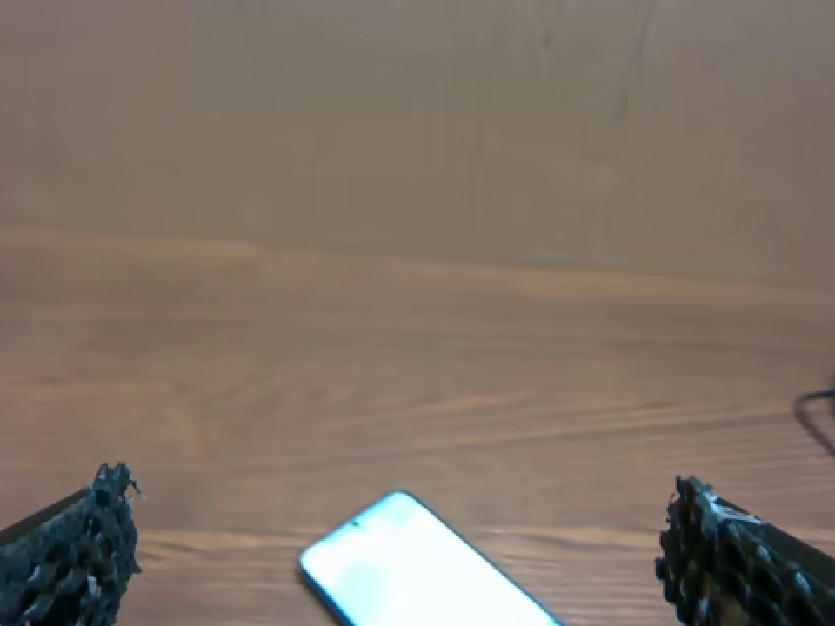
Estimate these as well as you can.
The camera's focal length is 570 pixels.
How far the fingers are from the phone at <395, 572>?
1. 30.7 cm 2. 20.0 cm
2
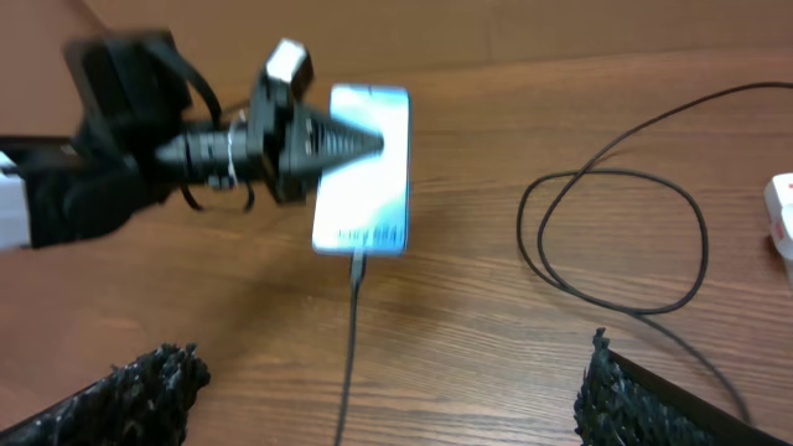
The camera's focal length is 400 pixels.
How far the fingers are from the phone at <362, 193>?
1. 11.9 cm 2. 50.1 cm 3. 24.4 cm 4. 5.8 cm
3
